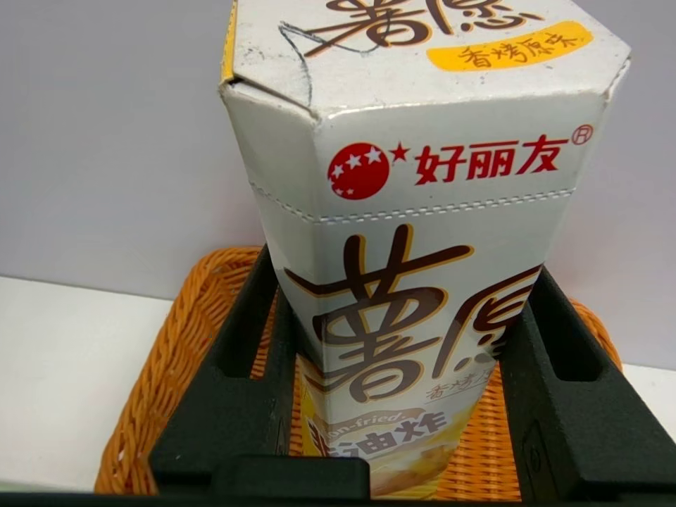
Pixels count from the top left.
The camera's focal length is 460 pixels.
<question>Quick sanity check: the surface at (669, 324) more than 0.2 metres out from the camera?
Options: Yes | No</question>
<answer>Yes</answer>
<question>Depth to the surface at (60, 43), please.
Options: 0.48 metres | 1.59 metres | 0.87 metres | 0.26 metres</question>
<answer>0.26 metres</answer>
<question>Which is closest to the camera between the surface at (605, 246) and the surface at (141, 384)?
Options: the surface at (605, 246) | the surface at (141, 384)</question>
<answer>the surface at (141, 384)</answer>
